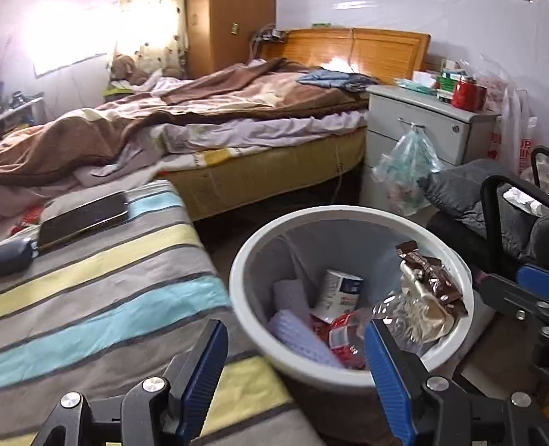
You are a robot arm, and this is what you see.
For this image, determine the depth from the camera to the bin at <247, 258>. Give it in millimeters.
300 millimeters
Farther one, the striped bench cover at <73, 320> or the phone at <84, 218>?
The phone
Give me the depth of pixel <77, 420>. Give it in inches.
2.1 inches
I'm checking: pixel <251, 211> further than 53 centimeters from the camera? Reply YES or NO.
YES
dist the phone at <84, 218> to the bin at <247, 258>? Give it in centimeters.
26.8 centimeters
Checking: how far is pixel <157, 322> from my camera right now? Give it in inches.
9.2 inches
